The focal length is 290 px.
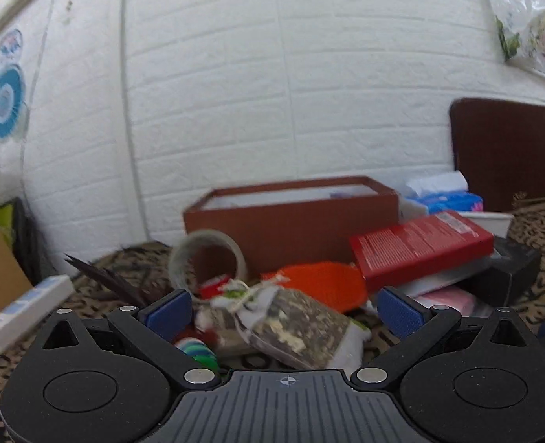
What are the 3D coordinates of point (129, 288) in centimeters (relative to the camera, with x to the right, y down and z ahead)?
(-15.3, 7.1, 28.2)

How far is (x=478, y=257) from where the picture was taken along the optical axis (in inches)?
8.80

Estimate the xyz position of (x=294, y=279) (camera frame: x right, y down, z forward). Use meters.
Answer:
(0.024, 0.064, 0.319)

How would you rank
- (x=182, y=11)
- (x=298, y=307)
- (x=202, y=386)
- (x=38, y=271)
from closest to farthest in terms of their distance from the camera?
(x=202, y=386)
(x=298, y=307)
(x=182, y=11)
(x=38, y=271)

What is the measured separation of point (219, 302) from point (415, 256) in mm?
177

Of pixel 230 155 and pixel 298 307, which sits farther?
pixel 230 155

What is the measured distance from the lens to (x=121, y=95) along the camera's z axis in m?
0.498

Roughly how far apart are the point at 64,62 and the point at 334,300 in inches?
29.17

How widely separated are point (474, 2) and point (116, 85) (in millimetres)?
792

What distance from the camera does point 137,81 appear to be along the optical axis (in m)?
0.495

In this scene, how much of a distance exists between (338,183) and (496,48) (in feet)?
1.608

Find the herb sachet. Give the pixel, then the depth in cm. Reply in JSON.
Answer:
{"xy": [297, 327], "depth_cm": 21.5}

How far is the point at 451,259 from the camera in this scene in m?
0.228

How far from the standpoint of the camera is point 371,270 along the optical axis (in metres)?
0.249

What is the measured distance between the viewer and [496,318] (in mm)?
71

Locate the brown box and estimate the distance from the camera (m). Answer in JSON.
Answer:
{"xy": [293, 213], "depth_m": 0.354}

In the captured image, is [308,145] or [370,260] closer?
[370,260]

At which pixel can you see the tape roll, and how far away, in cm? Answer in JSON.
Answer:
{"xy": [207, 256], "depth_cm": 38.0}

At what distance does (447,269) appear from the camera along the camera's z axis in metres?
0.231

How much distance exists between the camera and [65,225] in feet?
1.926
